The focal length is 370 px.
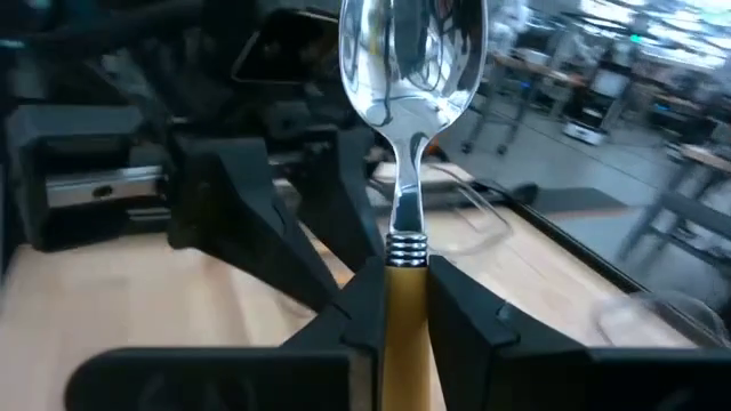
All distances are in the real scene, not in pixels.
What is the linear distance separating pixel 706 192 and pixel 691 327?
254.0 centimetres

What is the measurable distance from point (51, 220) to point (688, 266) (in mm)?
3083

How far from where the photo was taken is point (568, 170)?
3.879 meters

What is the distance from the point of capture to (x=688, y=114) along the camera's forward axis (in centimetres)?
402.4

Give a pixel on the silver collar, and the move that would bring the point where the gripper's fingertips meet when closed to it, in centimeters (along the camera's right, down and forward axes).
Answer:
[407, 250], offset (-0.1, -0.7, -1.5)

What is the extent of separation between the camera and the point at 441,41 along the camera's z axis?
101mm

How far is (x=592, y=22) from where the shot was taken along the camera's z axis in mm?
4394

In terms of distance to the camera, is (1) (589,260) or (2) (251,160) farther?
(1) (589,260)

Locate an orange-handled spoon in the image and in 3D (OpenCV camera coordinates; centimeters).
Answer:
[411, 69], at (1.1, -3.7, 10.1)

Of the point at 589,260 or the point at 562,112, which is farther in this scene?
the point at 562,112

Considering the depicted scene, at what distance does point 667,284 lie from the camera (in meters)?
2.313

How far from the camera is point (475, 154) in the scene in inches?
142.95

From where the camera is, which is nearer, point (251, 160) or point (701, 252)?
point (251, 160)

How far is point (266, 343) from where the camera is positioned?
32.5cm

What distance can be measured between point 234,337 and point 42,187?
234mm

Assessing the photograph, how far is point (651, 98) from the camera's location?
424.9 cm

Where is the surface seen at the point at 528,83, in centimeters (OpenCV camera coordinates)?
(159.4, -122.4, 370.2)

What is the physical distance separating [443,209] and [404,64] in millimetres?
544

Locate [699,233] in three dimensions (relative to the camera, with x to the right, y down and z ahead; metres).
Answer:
(2.077, 0.180, 2.300)
